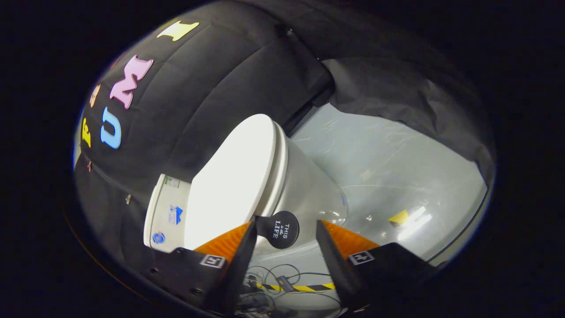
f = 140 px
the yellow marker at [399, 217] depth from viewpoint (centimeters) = 31
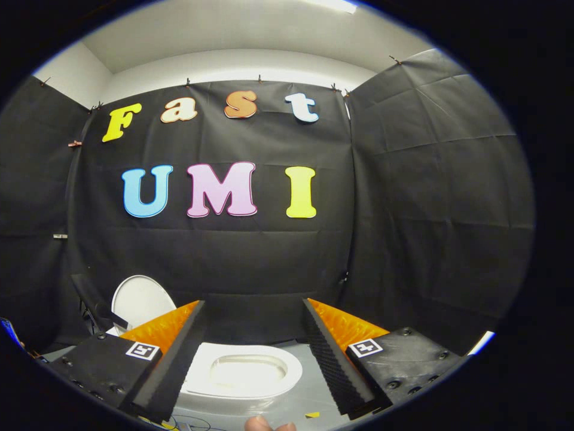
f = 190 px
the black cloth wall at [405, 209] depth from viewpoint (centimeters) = 77
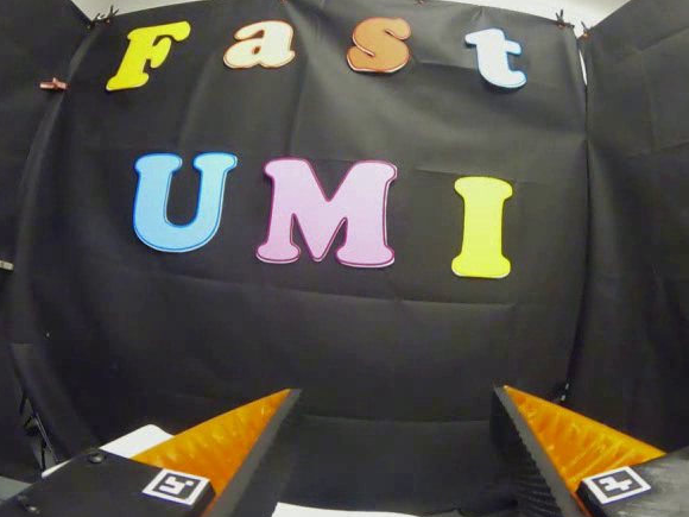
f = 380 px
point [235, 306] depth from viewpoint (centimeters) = 102
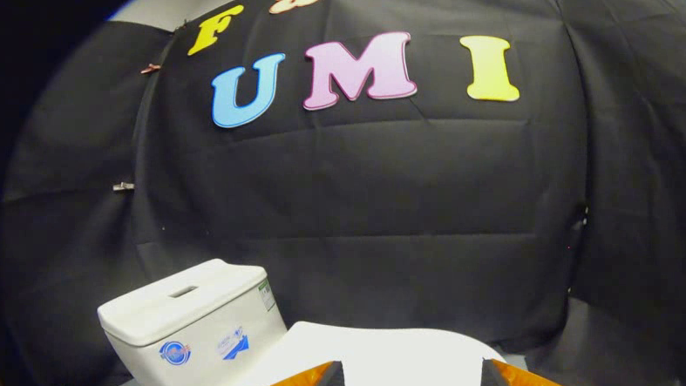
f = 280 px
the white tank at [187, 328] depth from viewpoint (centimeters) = 37
